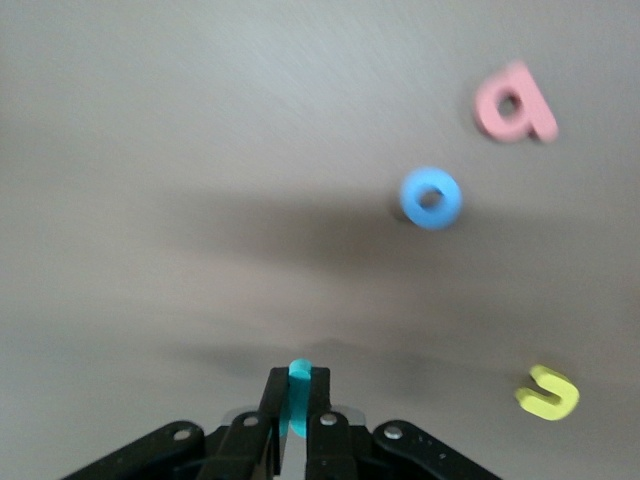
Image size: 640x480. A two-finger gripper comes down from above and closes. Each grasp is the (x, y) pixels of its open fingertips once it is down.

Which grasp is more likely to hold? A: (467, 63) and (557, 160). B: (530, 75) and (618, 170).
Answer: A

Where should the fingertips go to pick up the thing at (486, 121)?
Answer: [[458, 148], [561, 81]]

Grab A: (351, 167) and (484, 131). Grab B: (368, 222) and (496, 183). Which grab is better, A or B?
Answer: B

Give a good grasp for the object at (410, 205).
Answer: [[399, 240], [461, 154]]

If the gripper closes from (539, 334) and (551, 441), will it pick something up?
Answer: Yes

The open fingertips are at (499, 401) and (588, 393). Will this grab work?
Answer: Yes

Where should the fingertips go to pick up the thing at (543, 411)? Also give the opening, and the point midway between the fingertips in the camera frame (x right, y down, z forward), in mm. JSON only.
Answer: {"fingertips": [[506, 375], [586, 406]], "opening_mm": 45, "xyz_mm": [113, 75, 195]}

